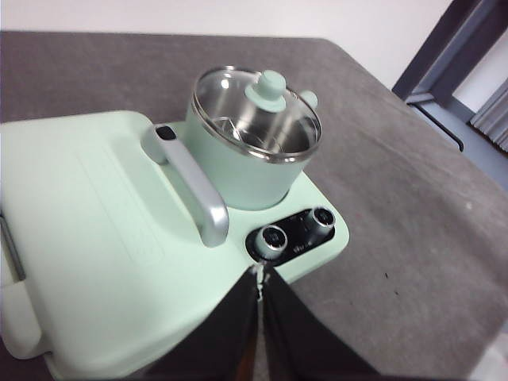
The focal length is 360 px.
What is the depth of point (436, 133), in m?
0.900
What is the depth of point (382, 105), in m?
0.899
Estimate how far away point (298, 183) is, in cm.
49.2
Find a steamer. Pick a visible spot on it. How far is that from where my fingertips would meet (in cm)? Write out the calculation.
Where the fingertips would meet: pixel (262, 277), depth ≈ 12.3 cm
Steamer: pixel (247, 166), depth ≈ 37.3 cm
Ahead = object depth - fingertip depth = 37.3 - 12.3 = 25.0 cm
Right of the fingertips ≈ -1.4 cm
Down from the fingertips ≈ -5.5 cm
Total distance = √(ahead² + right² + down²) = √(25.0² + (-1.4)² + (-5.5)²) = 25.6 cm
